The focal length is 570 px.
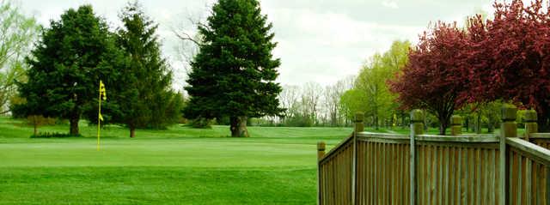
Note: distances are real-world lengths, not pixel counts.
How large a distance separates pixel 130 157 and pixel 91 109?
27686 millimetres

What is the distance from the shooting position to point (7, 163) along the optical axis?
1398cm

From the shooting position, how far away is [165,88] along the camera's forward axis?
51938 millimetres

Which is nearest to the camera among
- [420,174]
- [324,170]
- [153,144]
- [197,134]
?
[420,174]

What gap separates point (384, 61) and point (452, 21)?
20.5 meters

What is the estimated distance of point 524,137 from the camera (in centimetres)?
478

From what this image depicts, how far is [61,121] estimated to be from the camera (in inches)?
2189

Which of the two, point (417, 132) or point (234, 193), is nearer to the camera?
point (417, 132)

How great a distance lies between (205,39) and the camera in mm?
46375

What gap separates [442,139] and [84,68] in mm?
41574

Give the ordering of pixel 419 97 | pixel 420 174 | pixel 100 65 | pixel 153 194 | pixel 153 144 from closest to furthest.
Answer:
pixel 420 174, pixel 153 194, pixel 153 144, pixel 419 97, pixel 100 65

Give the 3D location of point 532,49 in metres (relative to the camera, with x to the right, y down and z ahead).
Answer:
(9.76, -2.02, 21.62)

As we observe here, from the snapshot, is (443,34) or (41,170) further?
(443,34)

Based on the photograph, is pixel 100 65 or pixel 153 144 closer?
pixel 153 144

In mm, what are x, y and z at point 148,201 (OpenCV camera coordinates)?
(-2239, 1761, 10070)

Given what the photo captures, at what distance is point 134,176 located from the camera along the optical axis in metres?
12.3

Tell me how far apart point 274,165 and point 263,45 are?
104 feet

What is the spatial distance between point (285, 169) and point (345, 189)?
6.08 meters

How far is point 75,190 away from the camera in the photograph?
1089 centimetres

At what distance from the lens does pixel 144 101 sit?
49094mm

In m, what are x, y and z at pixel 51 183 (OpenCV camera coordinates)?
(-4.47, 1.64, 11.44)

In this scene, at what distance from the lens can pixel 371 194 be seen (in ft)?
21.3

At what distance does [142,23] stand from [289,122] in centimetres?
3346
